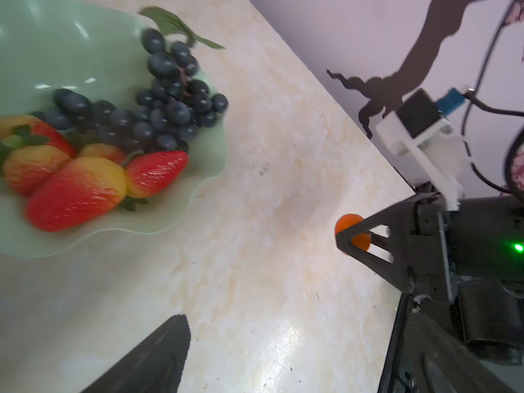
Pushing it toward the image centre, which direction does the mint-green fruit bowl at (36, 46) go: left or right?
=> right
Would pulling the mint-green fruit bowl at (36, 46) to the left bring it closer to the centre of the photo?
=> no
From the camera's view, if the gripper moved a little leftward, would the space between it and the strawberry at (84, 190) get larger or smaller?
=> smaller
